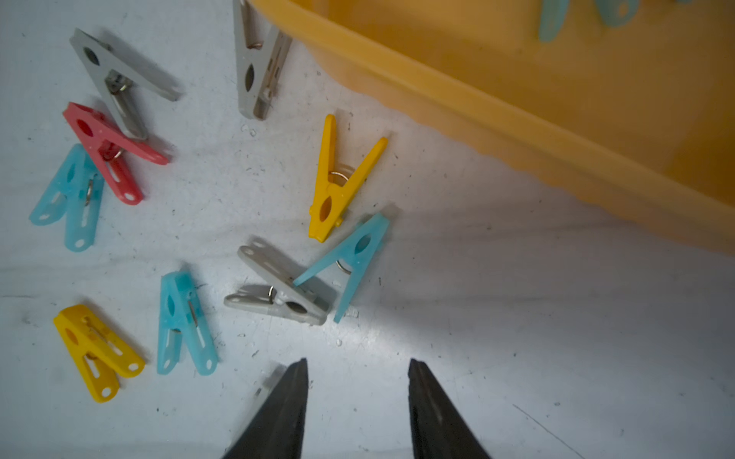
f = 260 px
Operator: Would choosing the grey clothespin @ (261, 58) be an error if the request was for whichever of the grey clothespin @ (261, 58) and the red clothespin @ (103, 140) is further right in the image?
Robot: no
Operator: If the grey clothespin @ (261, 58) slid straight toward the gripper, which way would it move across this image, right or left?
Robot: right
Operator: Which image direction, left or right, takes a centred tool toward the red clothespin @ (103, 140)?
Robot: left
